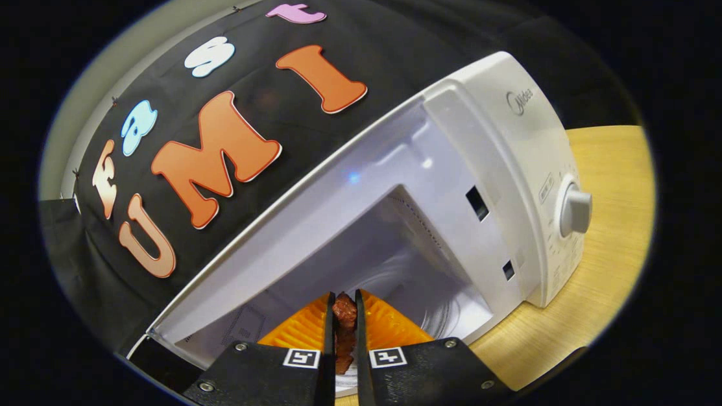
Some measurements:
Query: i need the depth for the surface at <214, 176>
Use cm.
Result: The depth is 43.8 centimetres.
Query: The surface at <310, 278>: less than 82 centimetres from camera?
Result: Yes.
Query: Depth of the surface at <281, 211> from the viewer, in cm?
Result: It's roughly 9.2 centimetres from the lens.
Query: How far into the scene is the surface at <355, 322>, counting from the camera, in cm?
Result: Roughly 9.7 centimetres.
